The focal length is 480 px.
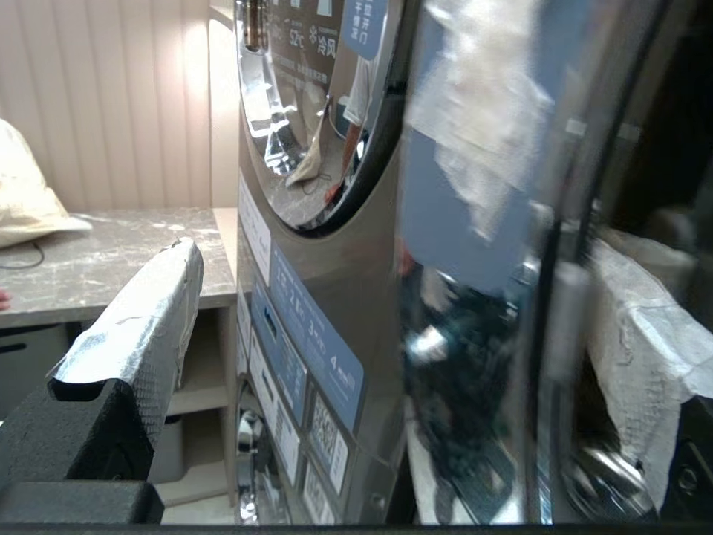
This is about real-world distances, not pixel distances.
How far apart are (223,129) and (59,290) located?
0.70 metres

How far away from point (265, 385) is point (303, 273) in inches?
12.84

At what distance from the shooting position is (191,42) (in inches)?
53.76

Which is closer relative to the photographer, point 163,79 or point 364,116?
point 364,116

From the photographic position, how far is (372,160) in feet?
1.38

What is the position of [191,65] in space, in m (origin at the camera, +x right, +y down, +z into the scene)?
(-0.485, -0.589, 1.392)

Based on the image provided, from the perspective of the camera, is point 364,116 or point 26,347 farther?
point 26,347

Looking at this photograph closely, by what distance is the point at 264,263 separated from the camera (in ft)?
2.44

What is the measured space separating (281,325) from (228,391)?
801 mm

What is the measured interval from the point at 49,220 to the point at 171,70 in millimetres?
541

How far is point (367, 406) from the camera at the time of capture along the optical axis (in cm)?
47.9

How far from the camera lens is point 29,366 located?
3.838ft

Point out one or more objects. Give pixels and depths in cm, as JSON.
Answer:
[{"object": "desk", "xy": [89, 276], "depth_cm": 116.2}]

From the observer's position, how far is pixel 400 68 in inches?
14.18

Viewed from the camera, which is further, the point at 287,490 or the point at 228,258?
the point at 228,258

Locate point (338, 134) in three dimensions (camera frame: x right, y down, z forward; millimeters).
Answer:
(-19, -128, 466)

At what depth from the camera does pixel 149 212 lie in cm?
150.6

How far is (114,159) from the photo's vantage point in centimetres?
142.4
